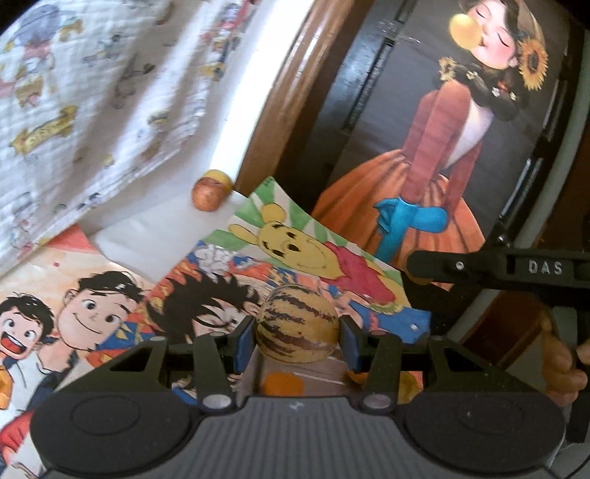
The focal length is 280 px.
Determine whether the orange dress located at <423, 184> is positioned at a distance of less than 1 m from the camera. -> yep
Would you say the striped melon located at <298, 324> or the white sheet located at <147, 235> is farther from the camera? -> the white sheet
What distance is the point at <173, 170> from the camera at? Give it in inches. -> 17.2 in
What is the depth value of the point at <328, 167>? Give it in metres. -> 0.752 m
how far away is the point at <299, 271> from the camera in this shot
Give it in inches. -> 16.5 in
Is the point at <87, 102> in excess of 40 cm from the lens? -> nope
